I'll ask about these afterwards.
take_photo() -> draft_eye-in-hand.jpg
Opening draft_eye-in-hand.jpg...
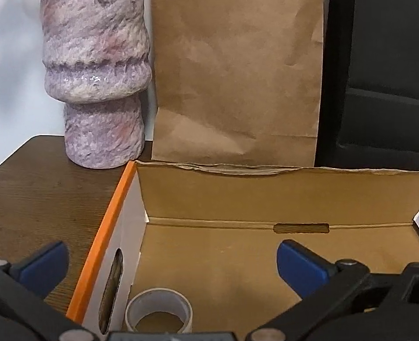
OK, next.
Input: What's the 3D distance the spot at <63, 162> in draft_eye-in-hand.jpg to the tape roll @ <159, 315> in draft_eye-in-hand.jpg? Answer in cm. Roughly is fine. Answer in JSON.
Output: {"result_cm": 27}
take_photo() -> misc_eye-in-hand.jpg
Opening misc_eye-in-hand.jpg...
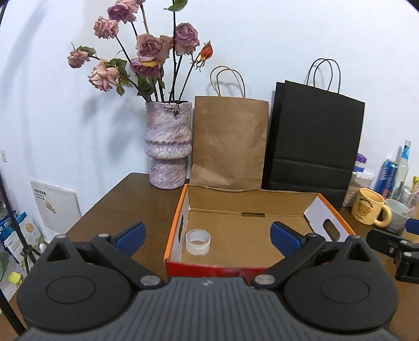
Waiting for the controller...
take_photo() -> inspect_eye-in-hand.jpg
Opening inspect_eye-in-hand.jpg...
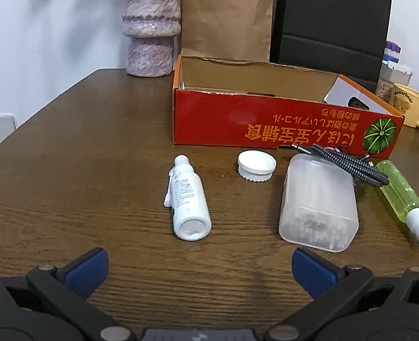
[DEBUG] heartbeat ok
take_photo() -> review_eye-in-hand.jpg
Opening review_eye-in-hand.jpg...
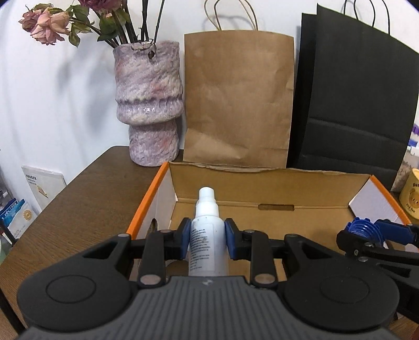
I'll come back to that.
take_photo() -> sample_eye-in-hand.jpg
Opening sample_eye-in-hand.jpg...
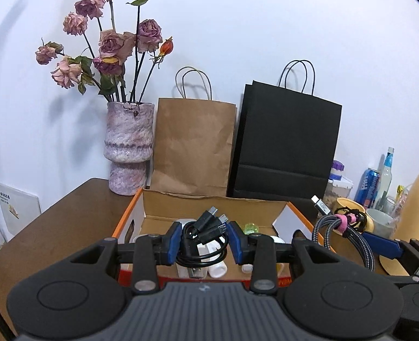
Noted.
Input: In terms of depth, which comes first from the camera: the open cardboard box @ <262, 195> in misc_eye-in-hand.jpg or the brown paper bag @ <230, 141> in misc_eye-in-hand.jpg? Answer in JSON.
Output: {"result": "open cardboard box"}
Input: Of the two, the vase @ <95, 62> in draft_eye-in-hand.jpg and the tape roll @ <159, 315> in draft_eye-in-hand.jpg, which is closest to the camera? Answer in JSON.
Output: {"result": "tape roll"}
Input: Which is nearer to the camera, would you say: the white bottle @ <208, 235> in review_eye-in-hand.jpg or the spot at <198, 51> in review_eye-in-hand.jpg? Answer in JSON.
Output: {"result": "white bottle @ <208, 235> in review_eye-in-hand.jpg"}
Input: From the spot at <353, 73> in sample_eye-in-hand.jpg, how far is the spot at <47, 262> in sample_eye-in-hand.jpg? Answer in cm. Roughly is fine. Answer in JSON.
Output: {"result_cm": 92}
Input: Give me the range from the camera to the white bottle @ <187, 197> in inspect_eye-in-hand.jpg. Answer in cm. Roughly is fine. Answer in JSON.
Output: {"result_cm": 22}
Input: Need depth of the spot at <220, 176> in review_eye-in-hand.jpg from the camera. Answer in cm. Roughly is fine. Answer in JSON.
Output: {"result_cm": 26}
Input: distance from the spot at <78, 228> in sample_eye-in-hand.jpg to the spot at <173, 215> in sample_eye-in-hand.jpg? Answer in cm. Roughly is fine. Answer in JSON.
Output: {"result_cm": 21}
